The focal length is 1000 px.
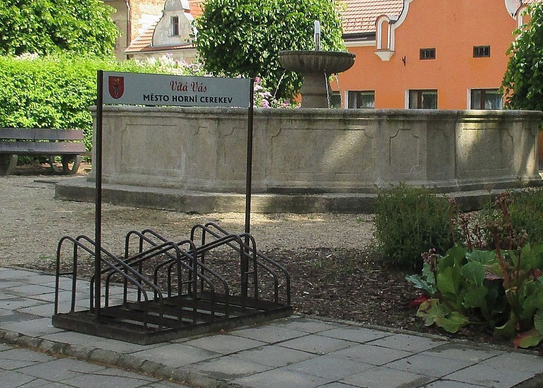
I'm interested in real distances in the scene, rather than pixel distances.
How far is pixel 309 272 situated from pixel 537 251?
102 inches

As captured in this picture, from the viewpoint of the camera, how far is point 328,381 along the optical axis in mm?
5210

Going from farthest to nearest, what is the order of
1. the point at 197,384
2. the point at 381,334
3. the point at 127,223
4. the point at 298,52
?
the point at 298,52 → the point at 127,223 → the point at 381,334 → the point at 197,384

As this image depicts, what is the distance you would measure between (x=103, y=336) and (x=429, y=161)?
8.16 m

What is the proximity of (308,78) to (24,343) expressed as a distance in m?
11.0

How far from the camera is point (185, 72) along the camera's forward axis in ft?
97.5

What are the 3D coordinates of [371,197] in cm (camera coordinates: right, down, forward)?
(133, 4, 1325)

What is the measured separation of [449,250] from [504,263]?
93 centimetres

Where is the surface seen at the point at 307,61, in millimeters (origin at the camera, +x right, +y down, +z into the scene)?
(578, -2119, 16117)

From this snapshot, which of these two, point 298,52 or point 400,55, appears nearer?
point 298,52

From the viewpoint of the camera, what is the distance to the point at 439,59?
32742mm

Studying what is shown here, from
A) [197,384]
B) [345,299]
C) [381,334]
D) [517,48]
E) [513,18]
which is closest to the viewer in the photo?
[197,384]

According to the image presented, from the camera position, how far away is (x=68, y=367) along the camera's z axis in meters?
5.80

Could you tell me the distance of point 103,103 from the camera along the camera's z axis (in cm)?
646

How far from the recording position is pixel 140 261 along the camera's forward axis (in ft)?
22.7

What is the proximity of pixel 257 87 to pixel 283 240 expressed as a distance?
14.6 meters

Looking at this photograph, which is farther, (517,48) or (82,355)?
(517,48)

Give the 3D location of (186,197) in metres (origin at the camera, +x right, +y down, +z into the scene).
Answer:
(-1.11, 0.05, 13.52)

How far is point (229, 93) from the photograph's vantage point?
22.0 feet

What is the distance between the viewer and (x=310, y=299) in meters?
7.58

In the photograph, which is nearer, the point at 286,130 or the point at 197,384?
the point at 197,384

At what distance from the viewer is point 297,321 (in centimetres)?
677

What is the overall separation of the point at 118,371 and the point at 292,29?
25.7 meters
